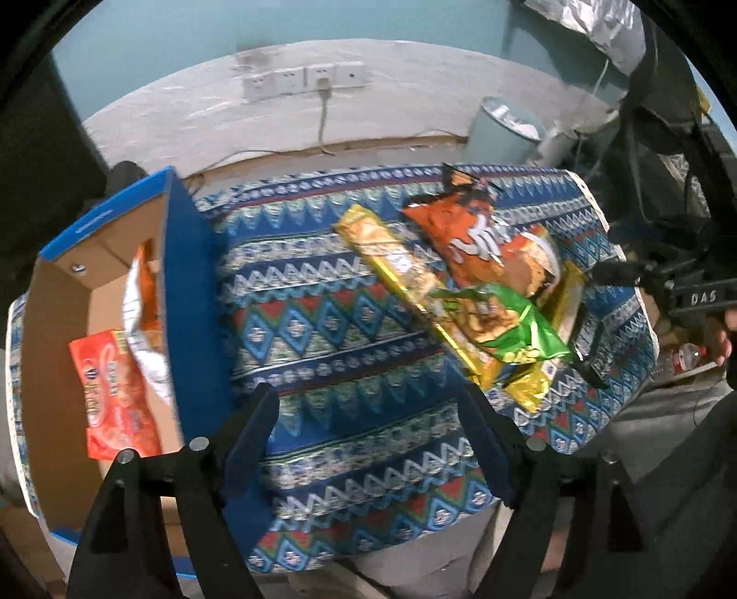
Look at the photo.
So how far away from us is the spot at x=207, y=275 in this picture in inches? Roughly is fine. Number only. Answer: 9
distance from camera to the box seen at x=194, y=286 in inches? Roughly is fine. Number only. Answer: 8
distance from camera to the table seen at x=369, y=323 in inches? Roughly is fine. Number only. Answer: 11
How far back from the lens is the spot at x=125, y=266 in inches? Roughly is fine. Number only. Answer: 10
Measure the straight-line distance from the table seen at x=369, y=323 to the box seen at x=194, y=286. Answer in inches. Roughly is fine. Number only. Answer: 6
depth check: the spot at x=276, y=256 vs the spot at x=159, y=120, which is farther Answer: spot at x=159, y=120
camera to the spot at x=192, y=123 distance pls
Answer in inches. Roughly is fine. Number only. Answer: 22
